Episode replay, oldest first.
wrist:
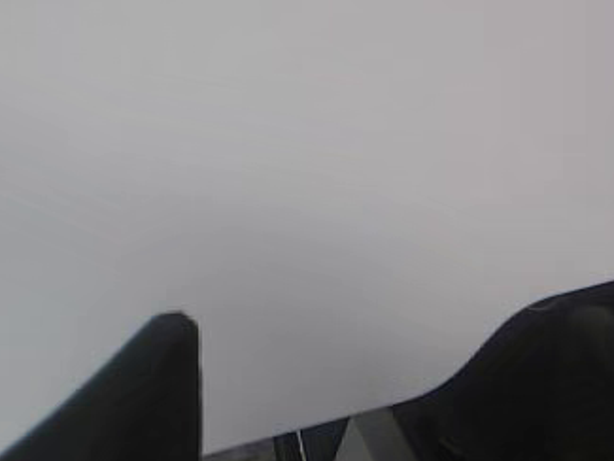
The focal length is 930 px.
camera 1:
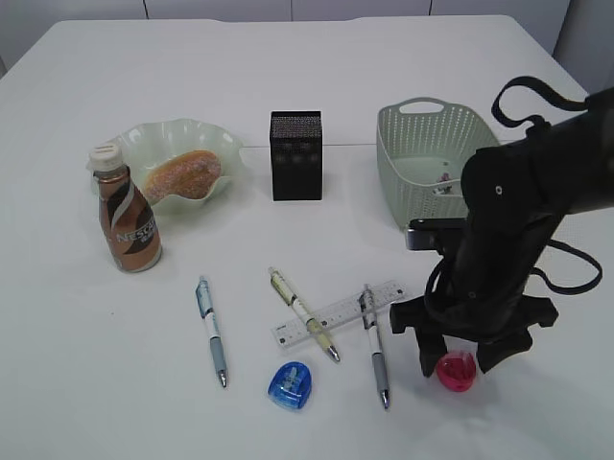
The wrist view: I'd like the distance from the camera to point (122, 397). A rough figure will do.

about 0.10 meters

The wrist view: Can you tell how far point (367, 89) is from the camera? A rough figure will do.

about 0.35 meters

